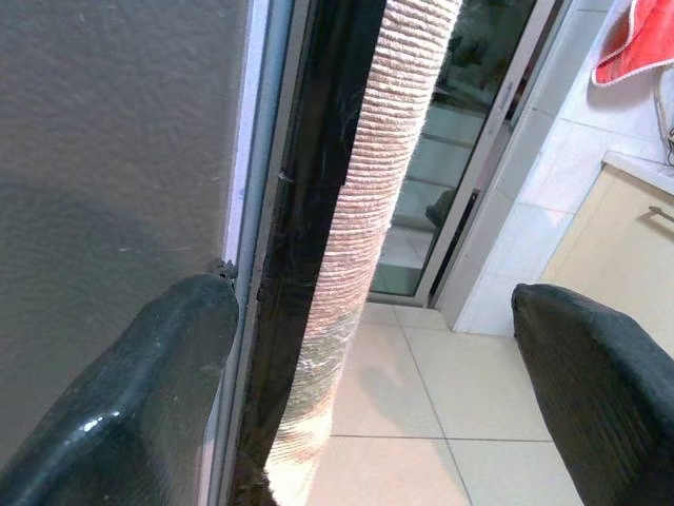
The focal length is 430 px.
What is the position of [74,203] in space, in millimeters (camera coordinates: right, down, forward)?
(-54, -10, 87)

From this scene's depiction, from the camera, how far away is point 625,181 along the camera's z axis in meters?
1.15

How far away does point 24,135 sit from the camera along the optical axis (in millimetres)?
84

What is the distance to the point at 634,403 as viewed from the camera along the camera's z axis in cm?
6.2

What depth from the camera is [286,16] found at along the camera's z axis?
0.08 metres

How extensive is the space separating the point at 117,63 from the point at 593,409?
10.4 cm

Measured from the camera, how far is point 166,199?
9.2 centimetres

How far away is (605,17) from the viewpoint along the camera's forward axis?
102.7 centimetres

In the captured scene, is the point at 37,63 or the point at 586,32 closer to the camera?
the point at 37,63

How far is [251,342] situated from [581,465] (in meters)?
0.08

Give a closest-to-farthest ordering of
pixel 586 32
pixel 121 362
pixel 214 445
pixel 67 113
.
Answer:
1. pixel 121 362
2. pixel 67 113
3. pixel 214 445
4. pixel 586 32

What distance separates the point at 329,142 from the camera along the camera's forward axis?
0.296 feet

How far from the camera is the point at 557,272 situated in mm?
1341

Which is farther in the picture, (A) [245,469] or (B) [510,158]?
(B) [510,158]

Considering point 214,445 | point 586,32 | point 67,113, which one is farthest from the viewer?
point 586,32

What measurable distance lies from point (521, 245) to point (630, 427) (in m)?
1.38

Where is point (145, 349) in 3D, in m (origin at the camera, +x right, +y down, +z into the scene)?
(-0.029, 0.015, 0.065)

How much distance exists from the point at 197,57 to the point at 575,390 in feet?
0.30

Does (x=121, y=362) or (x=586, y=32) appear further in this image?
(x=586, y=32)

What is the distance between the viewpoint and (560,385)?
0.262ft

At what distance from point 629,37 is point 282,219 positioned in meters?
1.25

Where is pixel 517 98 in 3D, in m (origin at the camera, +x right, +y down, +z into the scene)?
(0.523, -0.447, 1.221)
